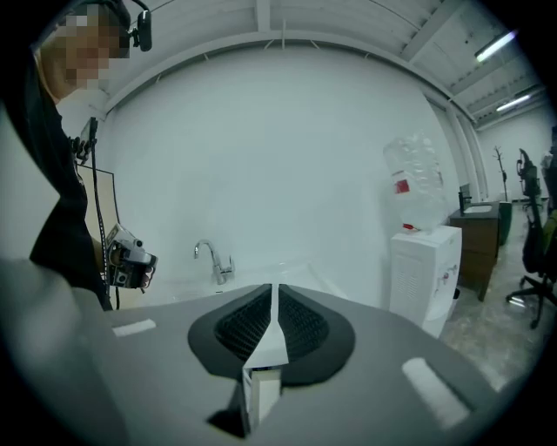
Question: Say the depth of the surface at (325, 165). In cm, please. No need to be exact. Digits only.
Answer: 75

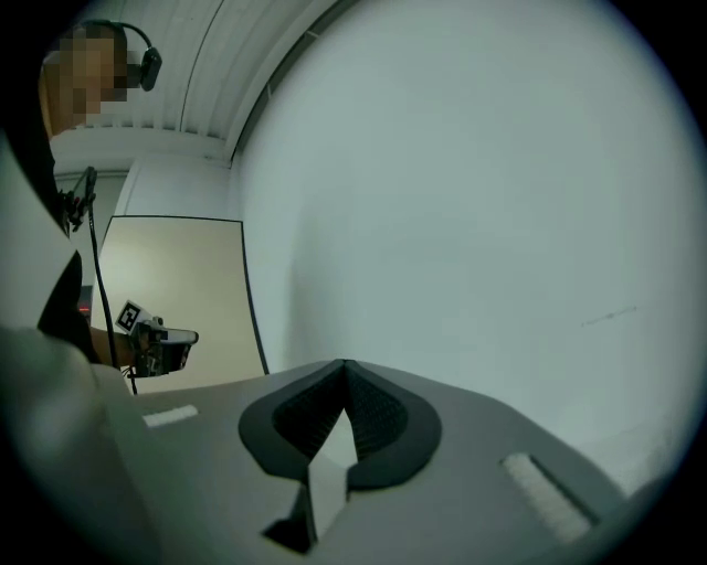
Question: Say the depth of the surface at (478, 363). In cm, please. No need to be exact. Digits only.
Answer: 20

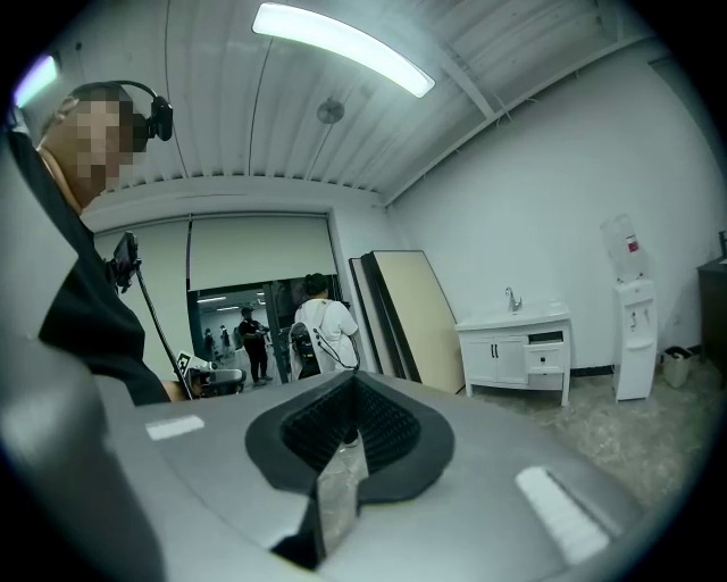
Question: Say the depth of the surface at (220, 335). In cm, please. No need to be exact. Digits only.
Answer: 161

